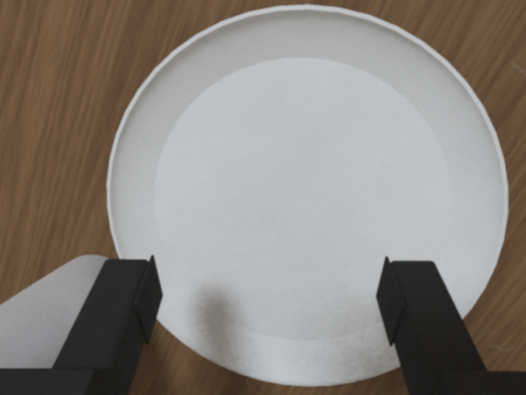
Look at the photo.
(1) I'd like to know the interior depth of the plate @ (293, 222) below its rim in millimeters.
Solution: 10
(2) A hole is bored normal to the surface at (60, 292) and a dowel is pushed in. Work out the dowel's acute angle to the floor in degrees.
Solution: 2
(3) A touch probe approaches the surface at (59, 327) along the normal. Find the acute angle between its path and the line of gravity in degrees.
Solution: 89
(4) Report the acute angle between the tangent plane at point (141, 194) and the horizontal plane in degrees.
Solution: 27
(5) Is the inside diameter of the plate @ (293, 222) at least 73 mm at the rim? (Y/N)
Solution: Y
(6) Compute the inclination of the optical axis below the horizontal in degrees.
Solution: 72
